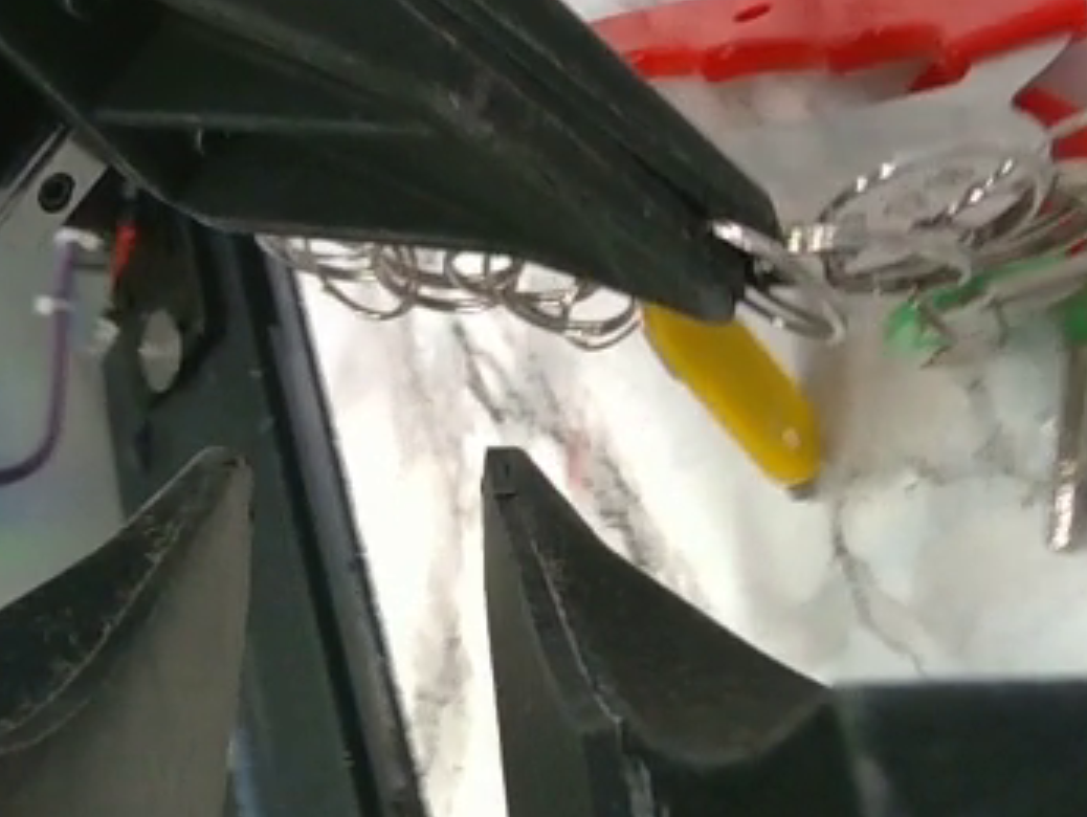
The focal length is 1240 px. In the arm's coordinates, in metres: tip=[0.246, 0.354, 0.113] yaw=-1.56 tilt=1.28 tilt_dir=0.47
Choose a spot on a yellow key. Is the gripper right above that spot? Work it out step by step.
Yellow key: pixel (714, 362)
Where the gripper would land: (876, 475)
Offset right in the picture ≈ -0.008 m
Offset up in the picture ≈ 0.017 m
Picture right, in the arm's axes = (cos(yaw), sin(yaw)) = (cos(-1.56), sin(-1.56)) = (0.011, -1.000)
Picture up, in the arm's axes = (-sin(yaw), cos(yaw)) = (1.000, 0.011)
Move = offset right × picture right + offset up × picture up = -0.008 × (0.011, -1.000) + 0.017 × (1.000, 0.011) = (0.017, 0.008) m
Goal = tip + move = (0.246, 0.354) + (0.017, 0.008) = (0.263, 0.362) m
Length of the move = √(0.017² + 0.008²) = 0.019 m
Lined up (within 0.02 m)? 0.019 < 0.02, so yes
